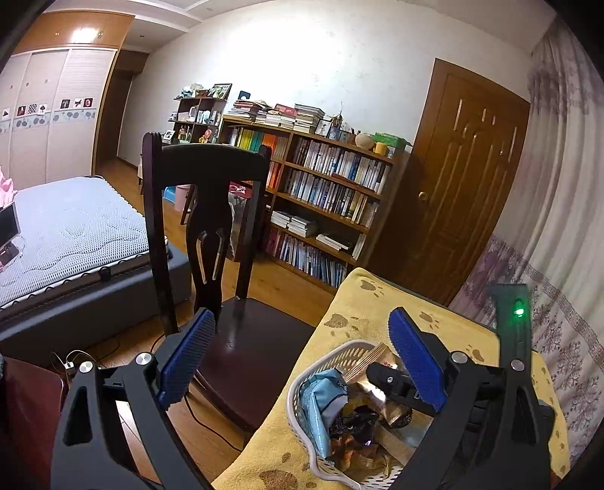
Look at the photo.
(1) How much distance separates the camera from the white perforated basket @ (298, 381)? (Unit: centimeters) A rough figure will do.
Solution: 18 cm
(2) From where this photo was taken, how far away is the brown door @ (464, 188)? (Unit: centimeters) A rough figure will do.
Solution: 138 cm
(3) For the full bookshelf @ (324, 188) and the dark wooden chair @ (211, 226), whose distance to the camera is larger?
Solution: the full bookshelf
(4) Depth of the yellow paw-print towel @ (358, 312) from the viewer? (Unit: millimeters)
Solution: 420 mm
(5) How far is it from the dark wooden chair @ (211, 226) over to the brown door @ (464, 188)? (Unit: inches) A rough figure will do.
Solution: 67 in
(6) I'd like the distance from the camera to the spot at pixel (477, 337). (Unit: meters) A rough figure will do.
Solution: 0.45 m
